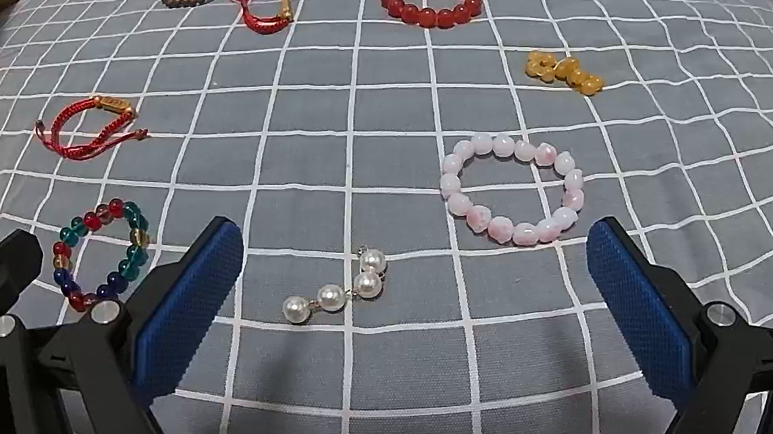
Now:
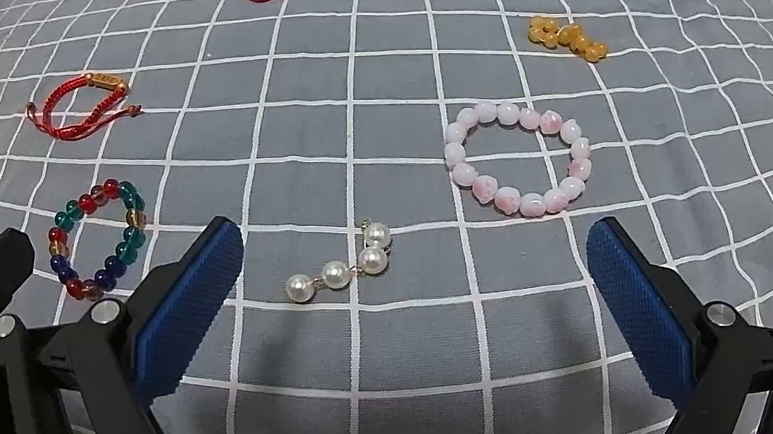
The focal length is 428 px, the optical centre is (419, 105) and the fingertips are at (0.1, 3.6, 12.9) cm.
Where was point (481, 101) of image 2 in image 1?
[477, 134]
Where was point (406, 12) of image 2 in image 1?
[407, 46]
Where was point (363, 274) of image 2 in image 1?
[358, 298]
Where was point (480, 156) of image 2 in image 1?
[475, 187]
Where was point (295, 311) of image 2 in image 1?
[291, 331]
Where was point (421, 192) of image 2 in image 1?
[417, 221]
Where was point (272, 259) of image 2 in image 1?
[270, 281]
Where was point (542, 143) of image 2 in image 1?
[536, 175]
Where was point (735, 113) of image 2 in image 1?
[730, 142]
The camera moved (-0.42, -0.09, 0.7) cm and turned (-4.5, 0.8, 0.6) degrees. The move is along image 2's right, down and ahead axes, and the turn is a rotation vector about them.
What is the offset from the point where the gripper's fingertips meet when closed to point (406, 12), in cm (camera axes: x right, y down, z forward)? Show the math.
In image 1: (407, 46)
Lens distortion: small
With the camera's turn undone = (407, 46) rotated by (4.5, -0.8, -0.6) degrees = (400, 11)
Parallax in x = 400 - 406 = -6 px, too small to triangulate
Estimated depth ≈ 27.9 cm
Right of the camera = (x - centre x) * depth / focal length = (406 - 419) * 27.9 / 428 = -0.8 cm
Down from the camera = (y - centre y) * depth / focal length = (12 - 105) * 27.9 / 428 = -6.1 cm
From the fingertips = (right, down, depth) - fingertips = (-0.8, -6.1, 27.9) - (0.1, 3.6, 12.9) = (-0.9, -9.7, 15.0) cm
Between the fingers? no
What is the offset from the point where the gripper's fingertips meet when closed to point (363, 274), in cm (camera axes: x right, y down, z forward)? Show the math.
In image 1: (358, 298)
Lens distortion: too large to triangulate
Estimated depth ≈ 16.5 cm
Right of the camera ≈ -2.3 cm
Down from the camera ≈ 7.0 cm
From the fingertips = (right, down, depth) - fingertips = (-2.3, 7.0, 16.5) - (0.1, 3.6, 12.9) = (-2.4, 3.4, 3.6) cm
Between the fingers? no
